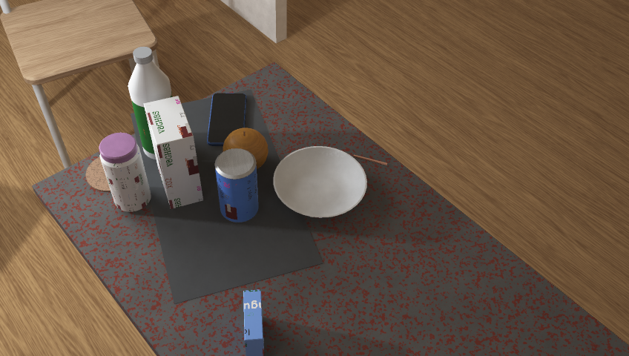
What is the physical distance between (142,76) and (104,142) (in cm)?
12.8

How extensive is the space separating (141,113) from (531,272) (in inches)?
27.81

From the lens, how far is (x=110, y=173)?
1.02m

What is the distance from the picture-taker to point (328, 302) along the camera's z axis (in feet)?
3.29

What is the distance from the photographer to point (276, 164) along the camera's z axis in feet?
3.90

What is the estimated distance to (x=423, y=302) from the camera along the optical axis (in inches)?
39.71

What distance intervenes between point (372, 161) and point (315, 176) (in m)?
0.12

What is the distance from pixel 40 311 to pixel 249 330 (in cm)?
135.7

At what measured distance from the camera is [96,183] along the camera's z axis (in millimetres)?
1139

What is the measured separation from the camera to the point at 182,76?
272.3 cm

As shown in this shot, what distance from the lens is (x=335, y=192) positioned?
114.3 centimetres

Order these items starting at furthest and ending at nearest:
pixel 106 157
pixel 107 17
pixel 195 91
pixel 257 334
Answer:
pixel 195 91 → pixel 107 17 → pixel 106 157 → pixel 257 334

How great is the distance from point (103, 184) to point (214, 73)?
167.3cm

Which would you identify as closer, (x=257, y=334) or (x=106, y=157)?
(x=257, y=334)

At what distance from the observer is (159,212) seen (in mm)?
1106

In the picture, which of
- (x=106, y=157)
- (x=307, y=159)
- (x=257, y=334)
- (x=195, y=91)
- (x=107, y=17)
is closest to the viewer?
(x=257, y=334)

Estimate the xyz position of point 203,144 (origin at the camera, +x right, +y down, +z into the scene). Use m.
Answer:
(-0.210, -0.062, 1.213)

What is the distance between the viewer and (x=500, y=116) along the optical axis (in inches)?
103.50

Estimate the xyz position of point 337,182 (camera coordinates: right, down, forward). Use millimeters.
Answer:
(41, 9, 1158)

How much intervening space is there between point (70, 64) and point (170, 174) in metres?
1.19

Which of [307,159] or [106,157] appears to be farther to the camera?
[307,159]

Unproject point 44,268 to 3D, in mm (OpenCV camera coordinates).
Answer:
(-876, 295, 2084)
